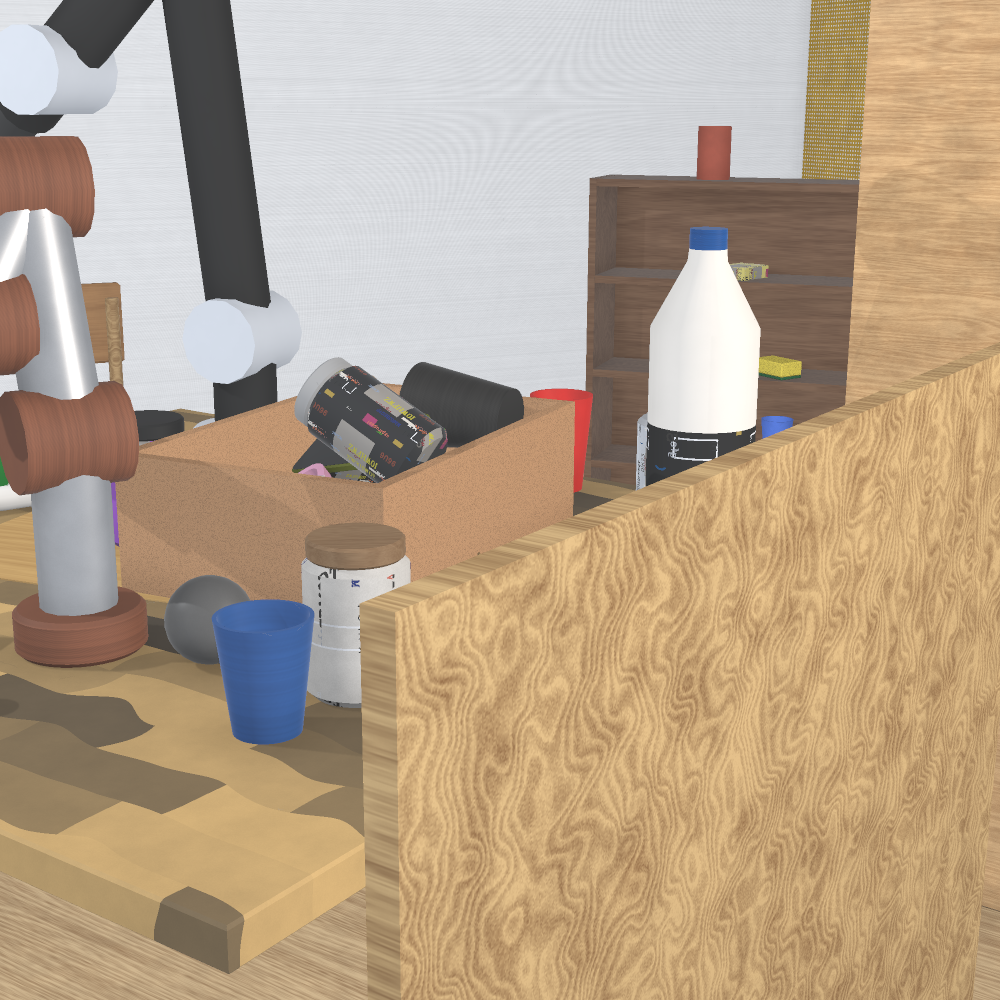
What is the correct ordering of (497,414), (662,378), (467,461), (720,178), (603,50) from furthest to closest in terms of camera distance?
(603,50)
(720,178)
(497,414)
(467,461)
(662,378)

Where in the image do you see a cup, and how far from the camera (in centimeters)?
[265, 667], 98.0 centimeters

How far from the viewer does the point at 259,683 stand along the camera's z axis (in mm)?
984

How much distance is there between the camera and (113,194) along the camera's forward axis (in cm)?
462.0

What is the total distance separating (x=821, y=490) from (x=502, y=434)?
39.4 centimetres

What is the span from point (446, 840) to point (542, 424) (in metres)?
0.757

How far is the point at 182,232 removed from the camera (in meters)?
4.737

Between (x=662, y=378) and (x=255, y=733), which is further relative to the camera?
(x=662, y=378)

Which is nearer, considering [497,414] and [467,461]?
[467,461]

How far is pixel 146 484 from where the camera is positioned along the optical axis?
126.8 centimetres

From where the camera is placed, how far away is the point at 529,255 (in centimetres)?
527.0

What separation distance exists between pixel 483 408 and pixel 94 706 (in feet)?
1.711

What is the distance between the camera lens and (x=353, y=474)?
55.65 inches

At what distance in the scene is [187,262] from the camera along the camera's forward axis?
4.766 m

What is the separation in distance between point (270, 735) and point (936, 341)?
5.042ft

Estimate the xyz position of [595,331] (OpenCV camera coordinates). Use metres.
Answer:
(0.213, -0.377, 3.398)

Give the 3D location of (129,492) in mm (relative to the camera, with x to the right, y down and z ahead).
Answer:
(-311, -6, 1278)

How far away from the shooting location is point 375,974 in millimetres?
710
